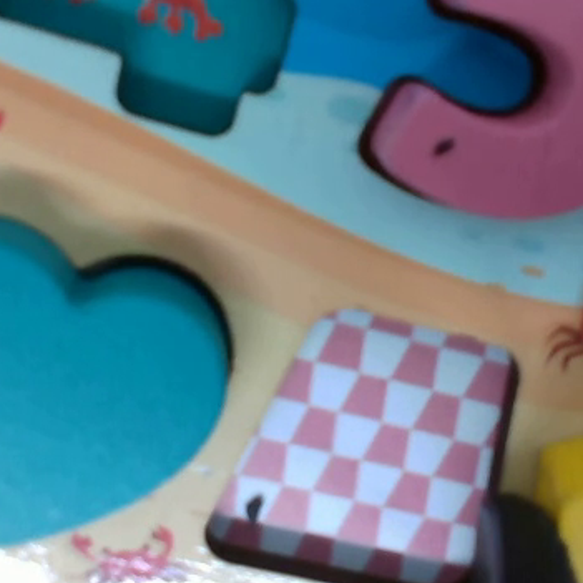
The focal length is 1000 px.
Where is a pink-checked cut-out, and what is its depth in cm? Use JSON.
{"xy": [381, 442], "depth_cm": 11.2}
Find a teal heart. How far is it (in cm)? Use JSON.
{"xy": [29, 376], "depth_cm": 9.5}
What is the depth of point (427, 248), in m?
0.10
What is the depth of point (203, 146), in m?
0.10
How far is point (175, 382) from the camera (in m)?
0.10
